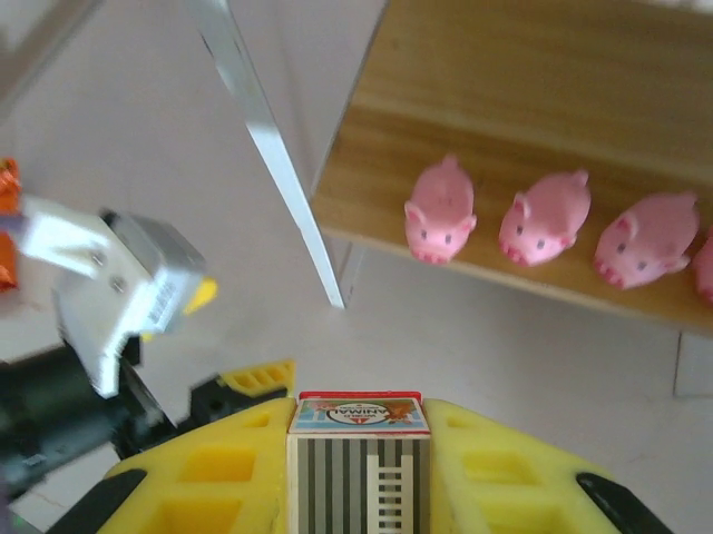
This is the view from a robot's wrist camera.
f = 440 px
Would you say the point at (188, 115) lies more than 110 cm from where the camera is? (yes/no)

no

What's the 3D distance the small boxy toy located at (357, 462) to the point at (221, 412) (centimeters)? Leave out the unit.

15.4

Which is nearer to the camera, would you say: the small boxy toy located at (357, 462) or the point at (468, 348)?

small boxy toy located at (357, 462)

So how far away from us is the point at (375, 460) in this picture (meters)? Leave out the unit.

0.072

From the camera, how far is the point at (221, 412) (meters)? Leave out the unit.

0.207

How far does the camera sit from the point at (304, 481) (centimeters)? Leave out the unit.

7.1

